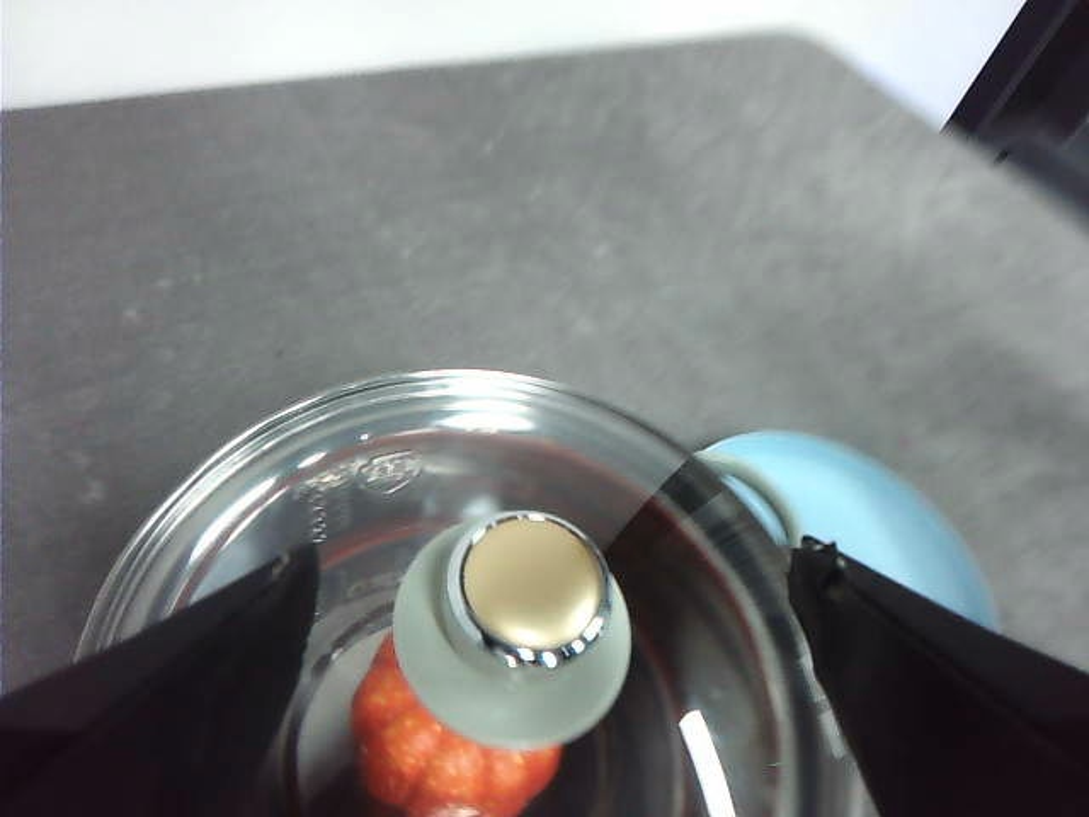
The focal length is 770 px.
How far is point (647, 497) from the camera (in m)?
0.321
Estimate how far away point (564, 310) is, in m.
0.564
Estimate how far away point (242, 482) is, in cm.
27.7
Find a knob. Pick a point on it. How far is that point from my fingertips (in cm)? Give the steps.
Where the fingertips would meet: pixel (556, 565), depth ~ 13.3 cm
Knob: pixel (514, 628), depth ~ 20.2 cm
Forward = object depth - fingertip depth = 20.2 - 13.3 = 6.9 cm
Right of the fingertips ~ -1.1 cm
Down from the fingertips ~ 3.1 cm
Total distance = sqrt(forward**2 + right**2 + down**2) = sqrt(6.9**2 + (-1.1)**2 + 3.1**2) = 7.6 cm
